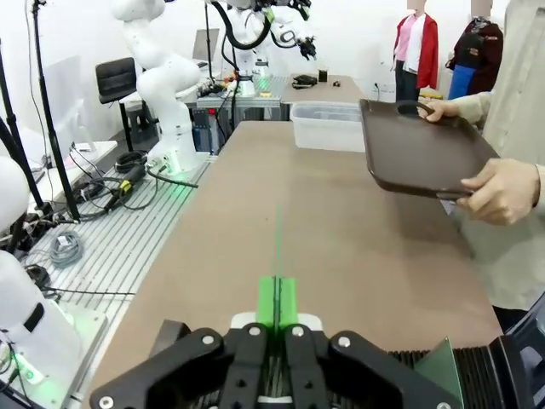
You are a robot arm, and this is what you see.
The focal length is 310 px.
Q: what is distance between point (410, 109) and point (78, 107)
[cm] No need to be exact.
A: roughly 129 cm
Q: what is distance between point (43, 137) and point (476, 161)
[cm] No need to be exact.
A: roughly 175 cm
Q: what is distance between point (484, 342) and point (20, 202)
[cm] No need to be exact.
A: roughly 73 cm
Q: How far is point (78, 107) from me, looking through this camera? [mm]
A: Roughly 1098 mm.
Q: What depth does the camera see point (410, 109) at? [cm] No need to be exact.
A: I'd say 67 cm.
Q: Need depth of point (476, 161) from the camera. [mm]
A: I'd say 506 mm.
